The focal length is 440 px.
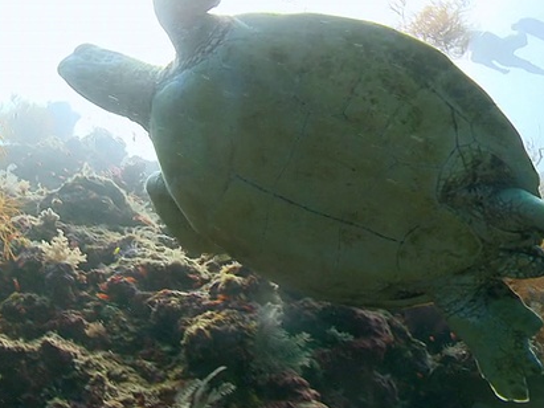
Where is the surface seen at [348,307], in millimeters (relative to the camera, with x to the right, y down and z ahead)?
(736, 1020, 4473)

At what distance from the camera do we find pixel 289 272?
335cm

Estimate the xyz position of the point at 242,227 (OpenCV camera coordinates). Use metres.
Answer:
(-0.22, 0.17, 3.22)

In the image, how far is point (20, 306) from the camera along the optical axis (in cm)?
389

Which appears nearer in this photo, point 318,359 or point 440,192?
point 440,192

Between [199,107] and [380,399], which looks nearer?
[199,107]

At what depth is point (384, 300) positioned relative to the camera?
346 cm

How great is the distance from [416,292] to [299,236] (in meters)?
0.96

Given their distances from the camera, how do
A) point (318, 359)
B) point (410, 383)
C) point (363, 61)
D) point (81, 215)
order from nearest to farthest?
point (363, 61) → point (318, 359) → point (410, 383) → point (81, 215)

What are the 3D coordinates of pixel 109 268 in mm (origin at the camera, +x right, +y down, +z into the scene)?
(-1903, 751, 4966)

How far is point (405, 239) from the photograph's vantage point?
9.93 ft

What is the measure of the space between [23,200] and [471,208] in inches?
244

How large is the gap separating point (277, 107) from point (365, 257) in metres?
1.16

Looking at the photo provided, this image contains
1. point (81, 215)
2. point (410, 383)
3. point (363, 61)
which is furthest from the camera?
point (81, 215)

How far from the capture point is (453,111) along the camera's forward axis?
9.65 feet

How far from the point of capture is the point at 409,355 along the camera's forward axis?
4890 mm

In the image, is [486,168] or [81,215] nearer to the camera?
[486,168]

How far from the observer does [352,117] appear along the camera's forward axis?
287 centimetres

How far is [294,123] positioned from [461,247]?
4.48 feet

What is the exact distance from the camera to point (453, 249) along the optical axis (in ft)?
10.1

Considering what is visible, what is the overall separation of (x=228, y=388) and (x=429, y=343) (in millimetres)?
3322

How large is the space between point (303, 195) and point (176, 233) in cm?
174

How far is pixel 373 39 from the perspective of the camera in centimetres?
292
